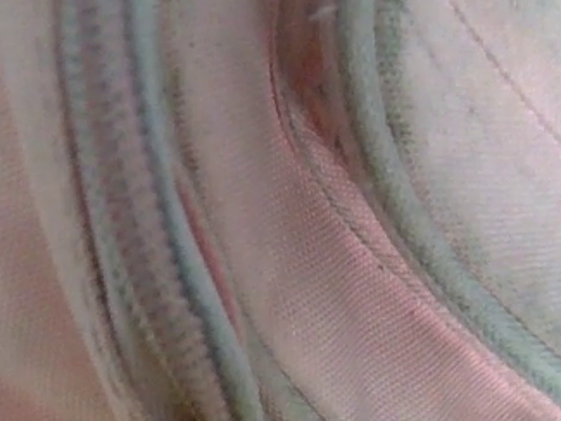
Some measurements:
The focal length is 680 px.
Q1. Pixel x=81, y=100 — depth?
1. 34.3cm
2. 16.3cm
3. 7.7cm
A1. 3

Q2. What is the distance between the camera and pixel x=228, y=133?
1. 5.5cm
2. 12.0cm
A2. 2

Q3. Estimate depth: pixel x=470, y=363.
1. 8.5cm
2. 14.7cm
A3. 2

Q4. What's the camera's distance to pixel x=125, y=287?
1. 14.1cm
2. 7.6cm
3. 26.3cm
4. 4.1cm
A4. 2

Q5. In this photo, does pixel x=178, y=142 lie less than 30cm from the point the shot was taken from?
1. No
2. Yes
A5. 2

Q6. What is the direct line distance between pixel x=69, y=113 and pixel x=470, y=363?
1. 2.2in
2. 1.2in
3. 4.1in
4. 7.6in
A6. 3

